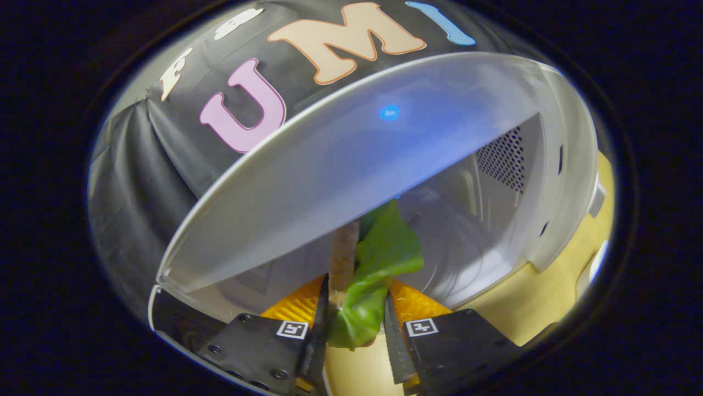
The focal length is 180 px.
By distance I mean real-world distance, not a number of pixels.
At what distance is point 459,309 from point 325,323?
0.601 ft

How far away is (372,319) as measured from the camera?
0.292 feet

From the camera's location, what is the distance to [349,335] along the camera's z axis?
3.33 inches

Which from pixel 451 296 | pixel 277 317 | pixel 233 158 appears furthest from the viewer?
pixel 233 158

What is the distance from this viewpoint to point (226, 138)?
1.287 feet

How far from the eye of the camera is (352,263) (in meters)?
0.105

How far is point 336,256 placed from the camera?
10.5 centimetres

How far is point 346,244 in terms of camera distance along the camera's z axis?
0.106m

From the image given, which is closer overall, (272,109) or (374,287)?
(374,287)

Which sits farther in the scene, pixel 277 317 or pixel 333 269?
pixel 333 269

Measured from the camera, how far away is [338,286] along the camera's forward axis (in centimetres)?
10.2

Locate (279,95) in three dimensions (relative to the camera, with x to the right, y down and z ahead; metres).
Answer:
(-0.187, -0.311, 0.344)

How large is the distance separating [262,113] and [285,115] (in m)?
0.070

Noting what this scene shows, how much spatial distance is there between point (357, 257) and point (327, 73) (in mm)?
456

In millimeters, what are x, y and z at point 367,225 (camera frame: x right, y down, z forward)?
(10, 17, 113)

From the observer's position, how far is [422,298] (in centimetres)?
9.1

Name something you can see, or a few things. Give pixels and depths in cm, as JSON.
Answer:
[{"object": "food", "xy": [379, 258], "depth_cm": 10.2}]

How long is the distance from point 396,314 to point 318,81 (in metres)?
0.496
